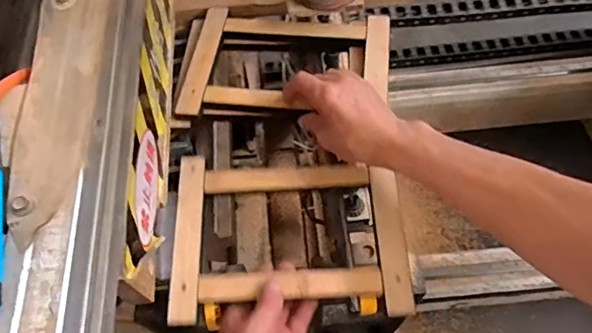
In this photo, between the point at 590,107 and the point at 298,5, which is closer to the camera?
the point at 298,5

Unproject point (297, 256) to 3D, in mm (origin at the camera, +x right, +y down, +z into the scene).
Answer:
(6, 278, 1487)

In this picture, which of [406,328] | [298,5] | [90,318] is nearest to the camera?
[90,318]

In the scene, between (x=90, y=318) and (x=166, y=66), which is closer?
(x=90, y=318)

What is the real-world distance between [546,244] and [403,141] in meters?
0.146

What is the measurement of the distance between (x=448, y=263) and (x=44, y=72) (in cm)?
111.8

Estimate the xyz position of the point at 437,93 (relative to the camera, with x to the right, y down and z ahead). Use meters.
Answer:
(0.456, -0.236, 1.554)

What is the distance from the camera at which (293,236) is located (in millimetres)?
1515

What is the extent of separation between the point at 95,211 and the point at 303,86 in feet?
0.857

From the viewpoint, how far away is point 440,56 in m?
1.810

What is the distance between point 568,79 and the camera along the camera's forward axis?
4.964 feet

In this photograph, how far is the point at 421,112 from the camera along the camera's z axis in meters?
1.662

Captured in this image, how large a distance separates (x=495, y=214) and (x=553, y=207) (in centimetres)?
4.4

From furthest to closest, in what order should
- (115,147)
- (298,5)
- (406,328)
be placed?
(406,328) → (298,5) → (115,147)

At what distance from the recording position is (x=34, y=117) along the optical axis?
0.288m

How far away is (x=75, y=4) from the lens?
0.334 m

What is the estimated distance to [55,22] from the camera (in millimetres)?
323

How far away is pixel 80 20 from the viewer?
32.6 centimetres

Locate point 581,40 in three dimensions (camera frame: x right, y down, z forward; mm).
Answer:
(1077, -475, 1826)

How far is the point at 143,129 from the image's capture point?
1.362 feet

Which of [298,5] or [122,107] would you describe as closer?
[122,107]

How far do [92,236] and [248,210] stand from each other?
746 mm

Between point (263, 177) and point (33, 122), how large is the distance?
0.919ft
